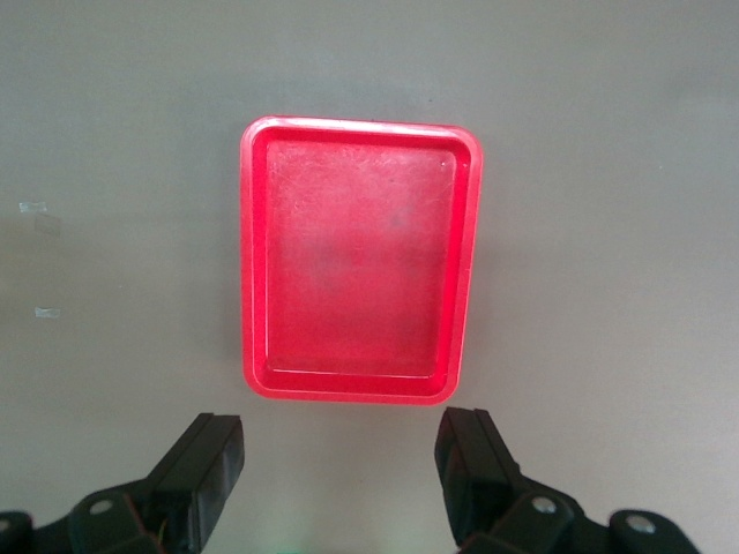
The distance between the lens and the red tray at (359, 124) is 19.2 inches.
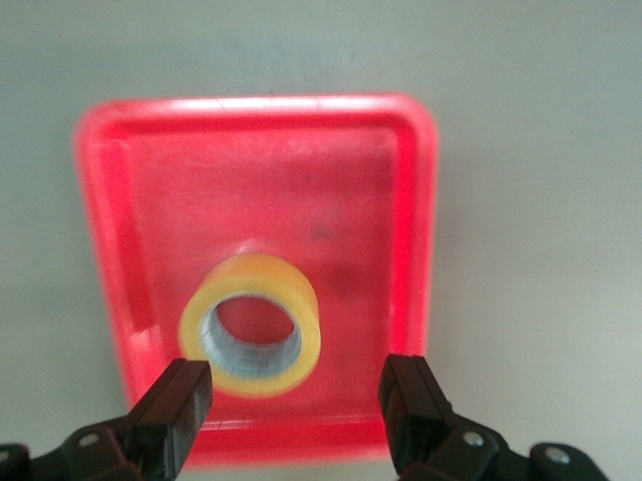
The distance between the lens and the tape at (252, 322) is 14.2 inches.
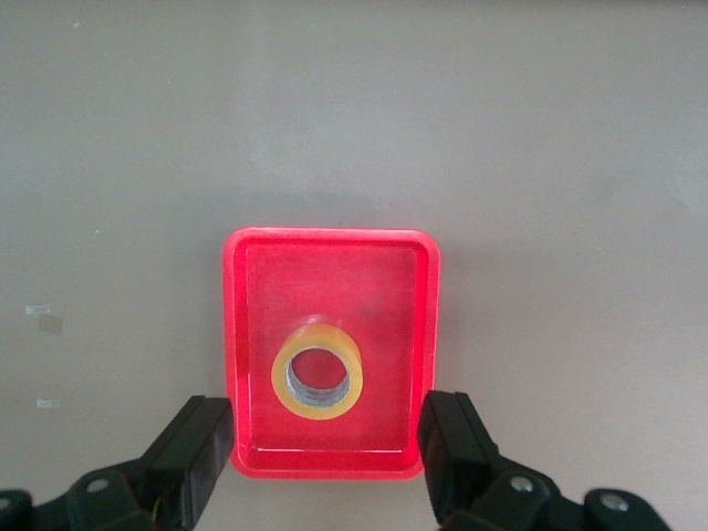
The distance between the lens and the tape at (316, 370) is 22.6 inches.
